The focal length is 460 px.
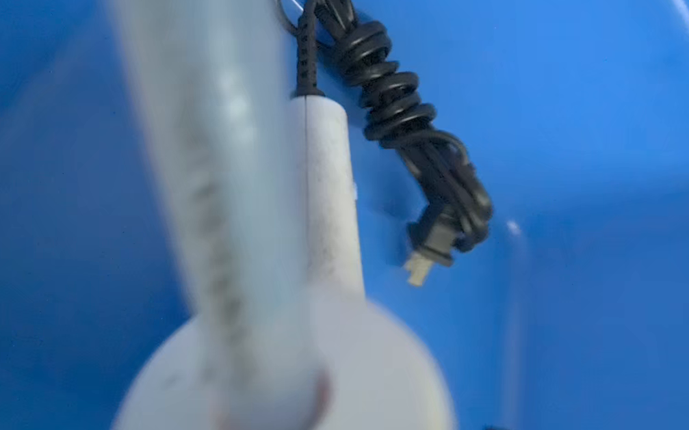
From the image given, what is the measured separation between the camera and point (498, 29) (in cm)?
19.0

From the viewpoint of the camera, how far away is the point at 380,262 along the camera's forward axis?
0.675 feet

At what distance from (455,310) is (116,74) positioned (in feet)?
0.589

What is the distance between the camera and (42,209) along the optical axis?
0.406 ft

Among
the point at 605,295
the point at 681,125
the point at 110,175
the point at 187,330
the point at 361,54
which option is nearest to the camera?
the point at 187,330

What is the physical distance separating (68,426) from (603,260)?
245 mm

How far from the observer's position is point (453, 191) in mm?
197

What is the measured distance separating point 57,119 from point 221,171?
0.077 metres

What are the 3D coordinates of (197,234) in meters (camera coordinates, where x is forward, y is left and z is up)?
(0.083, 0.026, -0.003)

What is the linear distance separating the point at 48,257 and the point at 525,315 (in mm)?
229

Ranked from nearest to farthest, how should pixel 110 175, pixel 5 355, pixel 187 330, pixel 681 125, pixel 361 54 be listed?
pixel 187 330 < pixel 5 355 < pixel 110 175 < pixel 361 54 < pixel 681 125

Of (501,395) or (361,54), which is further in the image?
(501,395)

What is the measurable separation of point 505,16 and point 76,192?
0.550 feet

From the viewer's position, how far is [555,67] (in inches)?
7.82

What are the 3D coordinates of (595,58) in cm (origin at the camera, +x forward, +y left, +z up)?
(19.2, -10.6, 6.2)

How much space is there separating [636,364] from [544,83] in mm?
126

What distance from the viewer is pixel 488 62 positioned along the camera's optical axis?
0.202m

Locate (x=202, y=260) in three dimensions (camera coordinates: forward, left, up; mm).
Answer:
(82, 25, -7)

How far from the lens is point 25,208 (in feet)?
0.397

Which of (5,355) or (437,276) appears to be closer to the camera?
(5,355)

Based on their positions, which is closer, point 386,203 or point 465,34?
point 465,34

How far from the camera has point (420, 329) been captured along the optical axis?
0.215 metres

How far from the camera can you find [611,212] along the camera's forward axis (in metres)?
0.249
